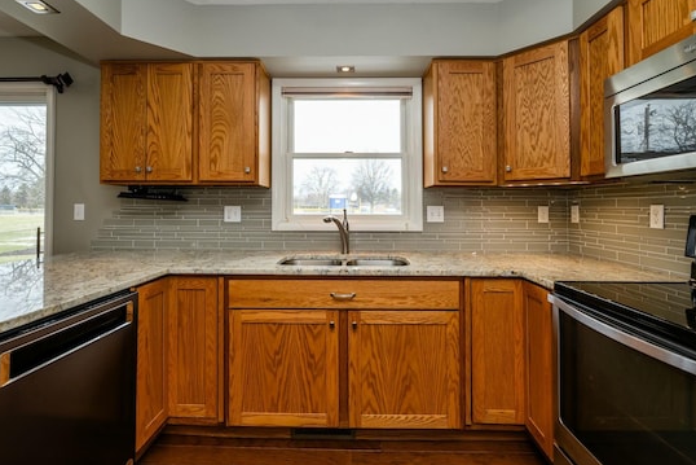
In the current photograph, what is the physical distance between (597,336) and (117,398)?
1731 millimetres

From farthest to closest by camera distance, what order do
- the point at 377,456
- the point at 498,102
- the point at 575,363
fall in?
1. the point at 498,102
2. the point at 377,456
3. the point at 575,363

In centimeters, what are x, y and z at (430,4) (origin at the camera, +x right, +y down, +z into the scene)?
(47, -132, 222)

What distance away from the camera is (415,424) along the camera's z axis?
6.42 feet

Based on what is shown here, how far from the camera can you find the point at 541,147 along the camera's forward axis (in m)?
2.13

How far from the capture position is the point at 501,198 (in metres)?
2.62

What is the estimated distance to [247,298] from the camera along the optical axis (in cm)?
193

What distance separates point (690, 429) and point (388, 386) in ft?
3.84

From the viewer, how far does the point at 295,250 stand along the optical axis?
2611 mm

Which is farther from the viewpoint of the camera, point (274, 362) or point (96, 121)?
point (96, 121)

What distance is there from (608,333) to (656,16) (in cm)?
126

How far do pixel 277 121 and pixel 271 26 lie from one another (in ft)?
1.99

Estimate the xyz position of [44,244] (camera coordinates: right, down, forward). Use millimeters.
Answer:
(-2060, 78, 2526)

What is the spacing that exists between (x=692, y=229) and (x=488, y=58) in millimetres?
1316

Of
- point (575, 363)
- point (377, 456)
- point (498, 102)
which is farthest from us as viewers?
point (498, 102)

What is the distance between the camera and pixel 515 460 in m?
1.91

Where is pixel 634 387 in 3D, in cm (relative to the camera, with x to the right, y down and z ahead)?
(81, 44, 117)

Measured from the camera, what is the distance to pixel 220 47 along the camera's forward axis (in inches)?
86.1

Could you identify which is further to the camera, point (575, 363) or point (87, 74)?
point (87, 74)

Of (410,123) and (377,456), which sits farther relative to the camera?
(410,123)

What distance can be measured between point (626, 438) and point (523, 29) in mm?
1962

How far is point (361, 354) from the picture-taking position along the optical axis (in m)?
1.94

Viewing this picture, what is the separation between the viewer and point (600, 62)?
6.15 ft
